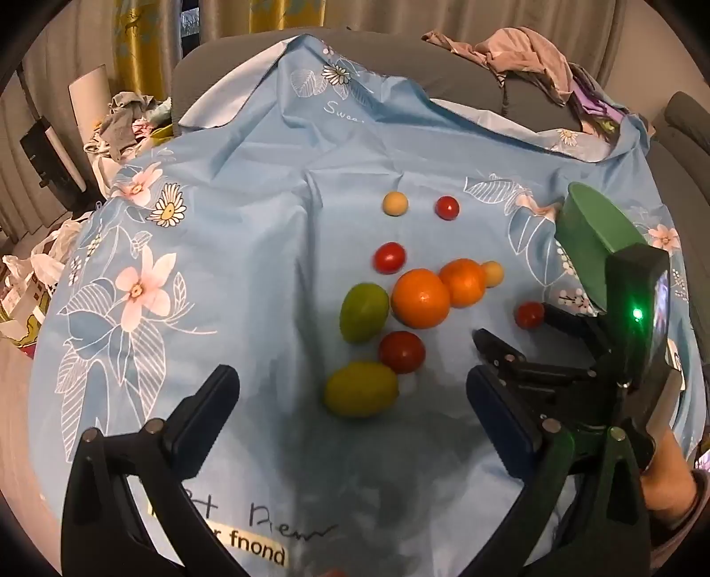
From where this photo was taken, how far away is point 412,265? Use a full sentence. Point 412,265 appears at a camera distance of 25 cm.
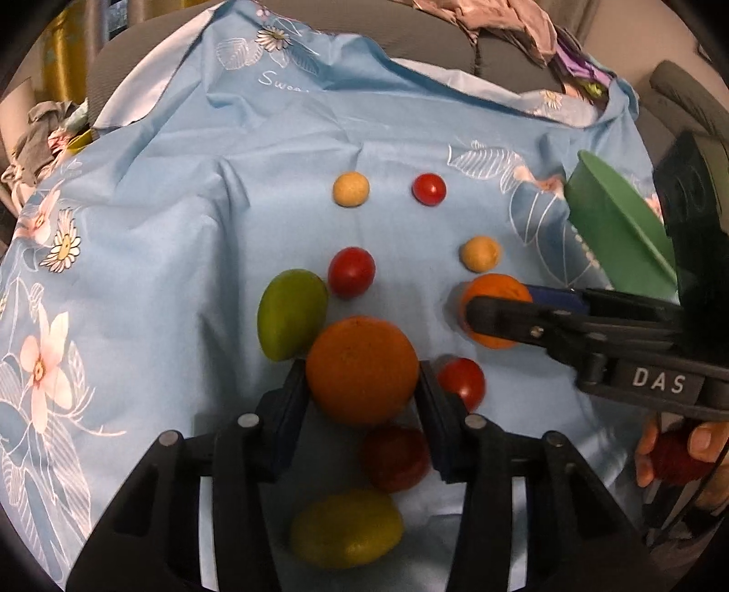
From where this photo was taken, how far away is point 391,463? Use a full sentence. Point 391,463 appears at a camera distance of 9 cm.
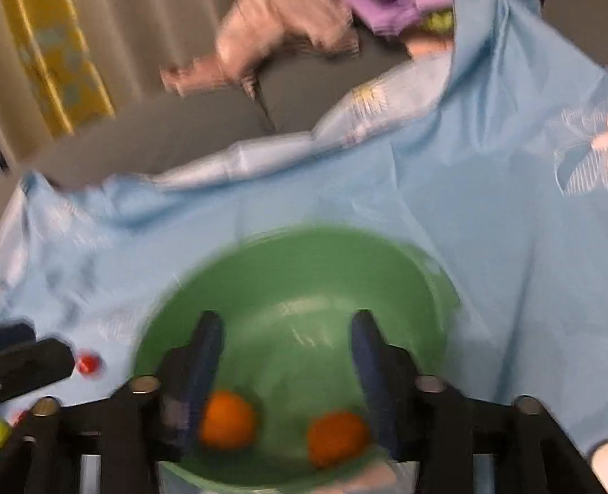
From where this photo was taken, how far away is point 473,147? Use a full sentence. Point 473,147 appears at a camera distance of 46 cm.
